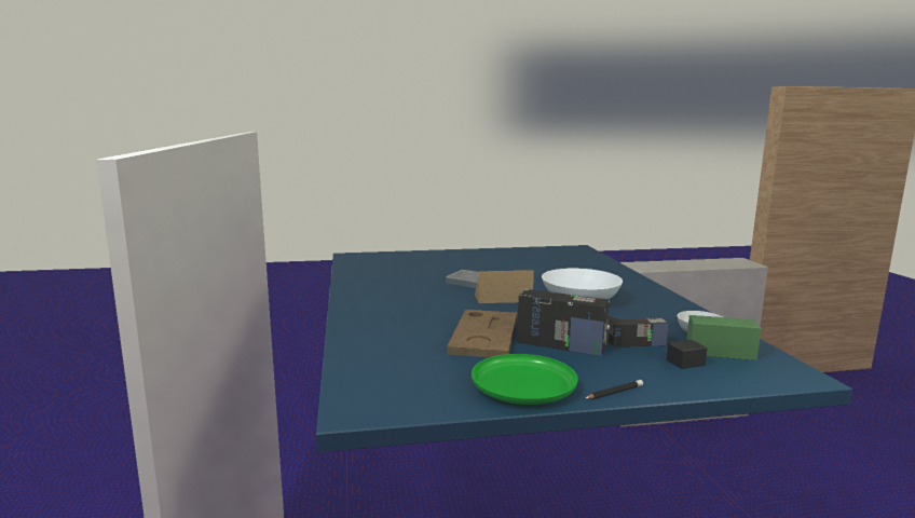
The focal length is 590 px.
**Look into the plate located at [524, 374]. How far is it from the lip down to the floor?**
approx. 16 mm

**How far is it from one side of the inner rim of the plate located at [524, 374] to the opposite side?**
approx. 162 mm

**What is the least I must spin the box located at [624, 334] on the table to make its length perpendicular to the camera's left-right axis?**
approx. 84°

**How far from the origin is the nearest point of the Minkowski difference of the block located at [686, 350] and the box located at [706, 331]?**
approx. 11 mm

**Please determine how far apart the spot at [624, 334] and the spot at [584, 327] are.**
approx. 92 mm

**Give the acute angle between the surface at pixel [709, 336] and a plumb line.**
approx. 0°

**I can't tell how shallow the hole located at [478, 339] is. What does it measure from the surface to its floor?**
approx. 5 mm

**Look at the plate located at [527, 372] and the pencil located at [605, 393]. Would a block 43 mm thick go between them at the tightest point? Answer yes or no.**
no

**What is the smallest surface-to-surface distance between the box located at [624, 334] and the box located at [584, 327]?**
approx. 14 mm

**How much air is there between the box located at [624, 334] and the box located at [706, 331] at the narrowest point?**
approx. 36 mm

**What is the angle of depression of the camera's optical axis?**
approx. 14°

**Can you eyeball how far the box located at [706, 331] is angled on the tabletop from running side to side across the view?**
approx. 12°

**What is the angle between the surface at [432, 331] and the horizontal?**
approx. 0°

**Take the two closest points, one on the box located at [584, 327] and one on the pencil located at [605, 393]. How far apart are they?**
approx. 118 mm

